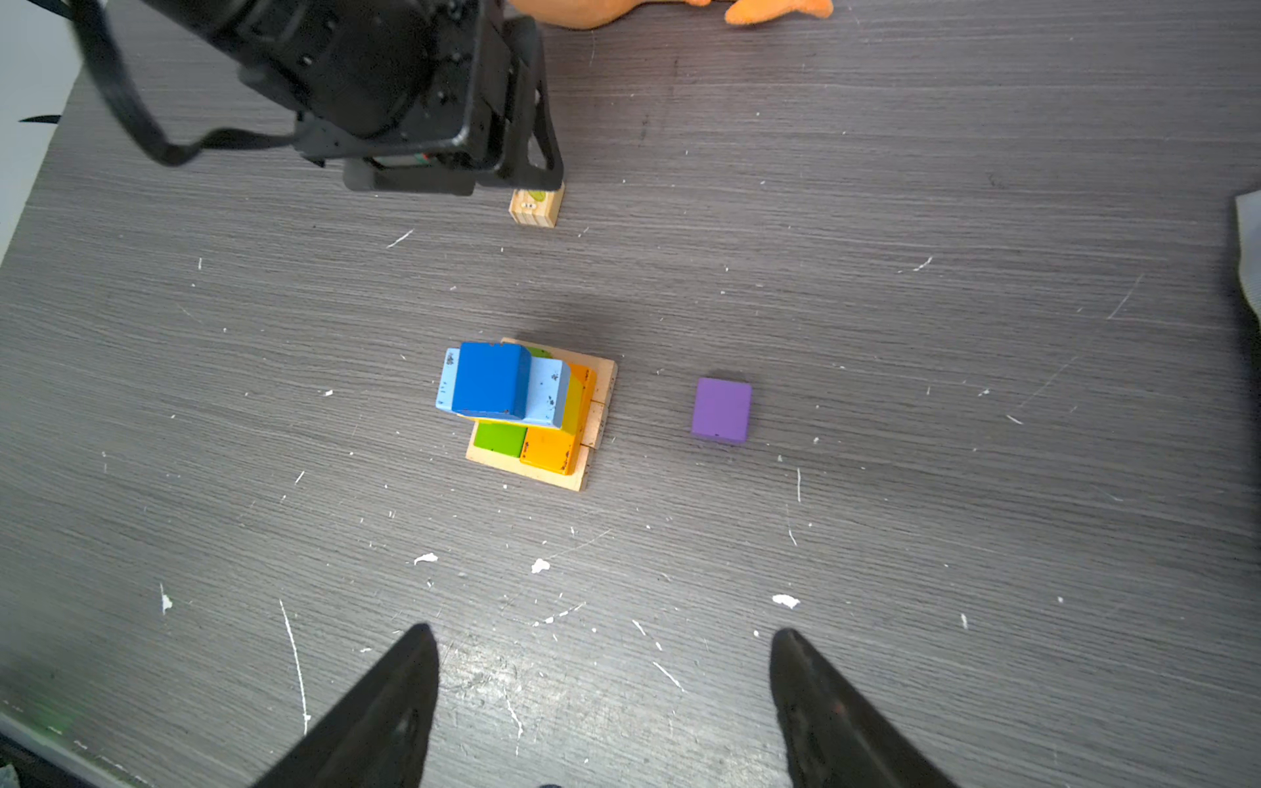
Two claims: the blue cube at pixel (492, 384) is to the left of the purple cube at pixel (724, 398), or the blue cube at pixel (492, 384) is to the right of the purple cube at pixel (724, 398), from the camera's view. Which direction appears in the true claim: left or right?
Answer: left
If a person has spotted the purple cube at pixel (724, 398), is looking leftward in the picture the right advice for finding the blue cube at pixel (492, 384)?
Answer: yes
